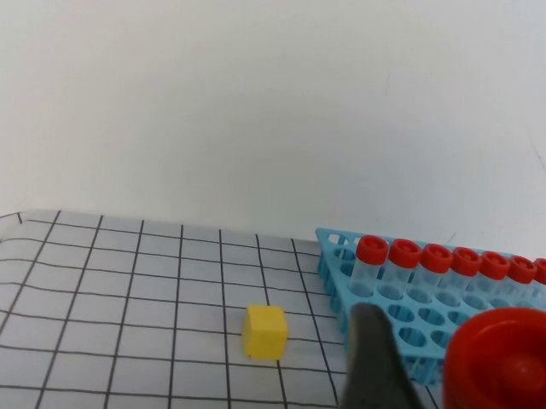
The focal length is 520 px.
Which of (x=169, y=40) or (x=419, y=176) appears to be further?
(x=419, y=176)

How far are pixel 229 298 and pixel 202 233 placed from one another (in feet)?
0.46

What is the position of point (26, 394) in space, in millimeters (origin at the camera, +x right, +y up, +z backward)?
(-193, -145, -407)

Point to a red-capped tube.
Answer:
(499, 362)

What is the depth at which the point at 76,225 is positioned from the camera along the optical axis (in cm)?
63.8

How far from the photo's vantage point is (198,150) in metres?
0.63

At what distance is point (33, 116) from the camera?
0.59 metres

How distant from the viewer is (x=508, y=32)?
59.5 cm

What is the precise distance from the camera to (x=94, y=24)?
55.2cm

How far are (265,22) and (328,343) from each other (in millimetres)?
350

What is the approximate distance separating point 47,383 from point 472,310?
1.371ft

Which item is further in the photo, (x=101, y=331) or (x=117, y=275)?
(x=117, y=275)

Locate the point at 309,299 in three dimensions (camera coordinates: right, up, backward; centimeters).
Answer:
(4.1, -10.5, -60.6)

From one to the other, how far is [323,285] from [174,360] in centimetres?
23.0

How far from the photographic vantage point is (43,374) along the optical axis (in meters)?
0.43

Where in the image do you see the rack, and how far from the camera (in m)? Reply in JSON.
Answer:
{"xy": [333, 270], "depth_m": 0.567}

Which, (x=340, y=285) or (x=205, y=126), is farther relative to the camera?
(x=205, y=126)

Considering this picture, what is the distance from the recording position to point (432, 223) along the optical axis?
715 millimetres

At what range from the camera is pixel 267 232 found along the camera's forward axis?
2.289ft
